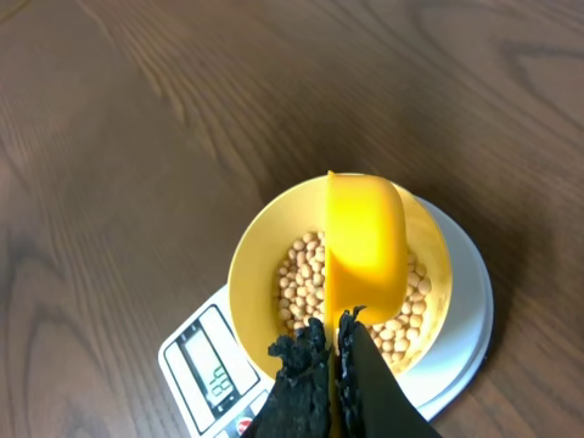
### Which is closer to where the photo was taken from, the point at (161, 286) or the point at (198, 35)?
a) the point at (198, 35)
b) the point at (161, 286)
b

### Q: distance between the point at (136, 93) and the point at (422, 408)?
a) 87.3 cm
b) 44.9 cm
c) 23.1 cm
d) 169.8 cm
b

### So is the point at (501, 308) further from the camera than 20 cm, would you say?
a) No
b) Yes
b

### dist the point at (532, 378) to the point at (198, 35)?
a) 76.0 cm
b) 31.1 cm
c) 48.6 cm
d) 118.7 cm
c

